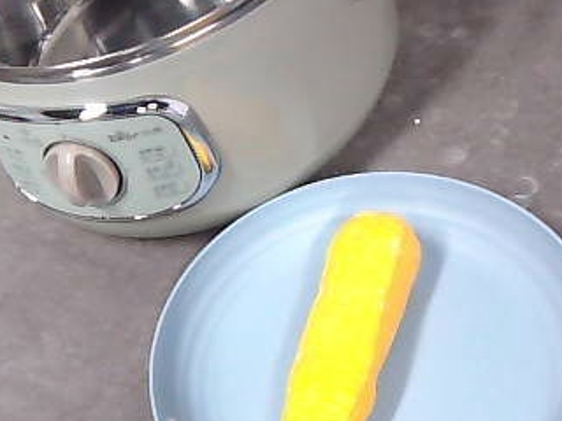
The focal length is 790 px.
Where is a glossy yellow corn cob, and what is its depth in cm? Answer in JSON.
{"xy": [373, 260], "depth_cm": 35.8}
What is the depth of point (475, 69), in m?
0.45
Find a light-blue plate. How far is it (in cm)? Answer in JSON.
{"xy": [494, 379], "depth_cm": 34.9}
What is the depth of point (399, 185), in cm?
39.9
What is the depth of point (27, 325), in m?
0.46
